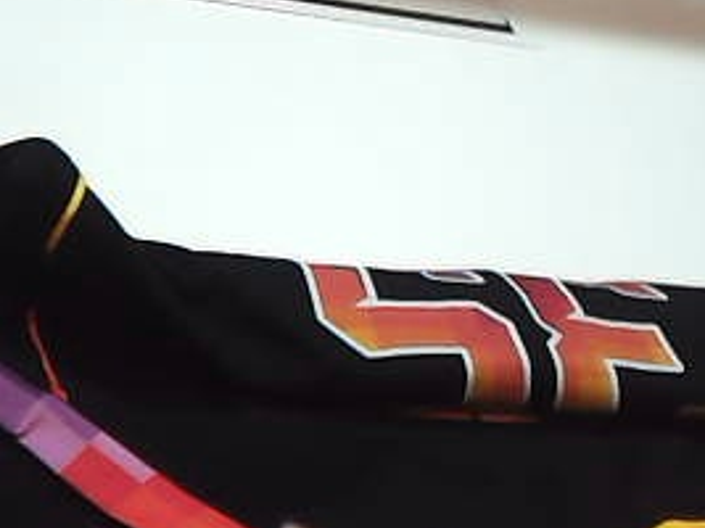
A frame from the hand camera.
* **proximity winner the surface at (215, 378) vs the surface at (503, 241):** The surface at (215, 378)
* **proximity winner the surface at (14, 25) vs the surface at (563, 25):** The surface at (14, 25)
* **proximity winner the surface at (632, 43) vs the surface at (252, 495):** The surface at (252, 495)
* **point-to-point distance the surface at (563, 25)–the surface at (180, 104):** 0.32 metres
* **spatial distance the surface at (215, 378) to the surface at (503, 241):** 0.18 metres
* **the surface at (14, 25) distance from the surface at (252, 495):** 0.30 metres
